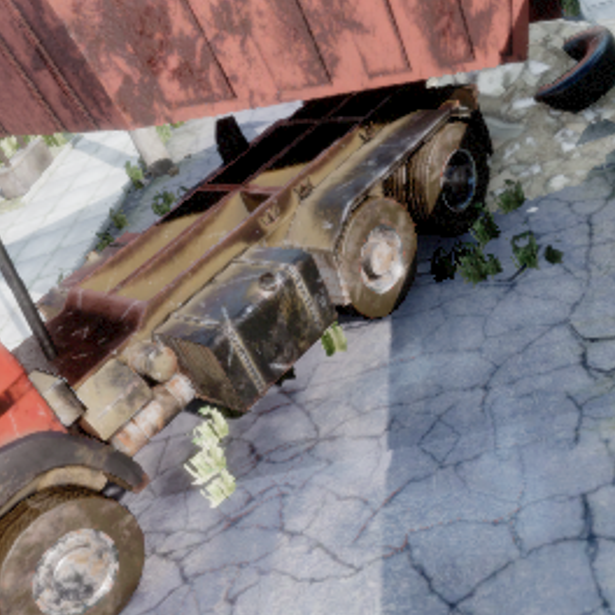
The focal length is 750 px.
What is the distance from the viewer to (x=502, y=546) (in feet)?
17.4

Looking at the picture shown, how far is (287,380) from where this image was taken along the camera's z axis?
812 centimetres

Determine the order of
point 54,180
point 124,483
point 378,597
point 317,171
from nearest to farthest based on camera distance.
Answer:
point 378,597 < point 124,483 < point 317,171 < point 54,180

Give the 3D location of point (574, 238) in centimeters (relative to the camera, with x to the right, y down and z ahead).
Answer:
(296, -72, 824)

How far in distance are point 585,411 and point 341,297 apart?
2.71 meters

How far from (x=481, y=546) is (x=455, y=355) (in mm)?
2386

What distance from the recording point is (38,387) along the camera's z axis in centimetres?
575

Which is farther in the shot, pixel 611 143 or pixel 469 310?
pixel 611 143

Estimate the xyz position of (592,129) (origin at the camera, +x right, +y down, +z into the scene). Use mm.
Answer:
(3738, -2256, 9904)

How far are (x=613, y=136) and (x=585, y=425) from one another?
5066mm

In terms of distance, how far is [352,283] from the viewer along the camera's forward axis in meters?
7.78

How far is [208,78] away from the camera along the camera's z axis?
20.0 feet

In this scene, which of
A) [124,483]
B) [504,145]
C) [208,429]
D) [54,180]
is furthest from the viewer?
[54,180]

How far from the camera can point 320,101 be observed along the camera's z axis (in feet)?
32.5

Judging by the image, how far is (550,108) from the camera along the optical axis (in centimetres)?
1035

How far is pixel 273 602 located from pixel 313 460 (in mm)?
1539

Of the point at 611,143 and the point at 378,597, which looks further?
the point at 611,143

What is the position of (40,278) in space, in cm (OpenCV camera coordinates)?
(-458, -41, 1342)

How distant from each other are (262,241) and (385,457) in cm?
258

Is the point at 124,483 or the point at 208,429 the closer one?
the point at 124,483

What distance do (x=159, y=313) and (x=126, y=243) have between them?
2156mm

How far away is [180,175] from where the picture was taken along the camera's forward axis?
15.0 meters

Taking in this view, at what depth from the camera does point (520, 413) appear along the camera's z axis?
6.37 meters
